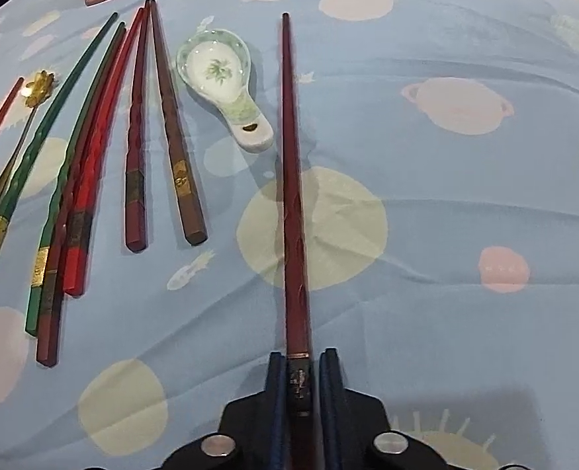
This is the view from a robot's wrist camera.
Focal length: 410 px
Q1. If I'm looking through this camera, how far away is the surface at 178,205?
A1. ~15.8 centimeters

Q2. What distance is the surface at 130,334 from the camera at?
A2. ~13.8 centimeters

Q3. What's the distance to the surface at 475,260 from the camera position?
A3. ~13.3 centimeters

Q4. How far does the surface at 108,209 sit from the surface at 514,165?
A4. ~17.6 centimeters

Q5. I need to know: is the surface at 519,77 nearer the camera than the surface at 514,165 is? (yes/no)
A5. no

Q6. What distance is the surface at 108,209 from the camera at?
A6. ~17.1 centimeters

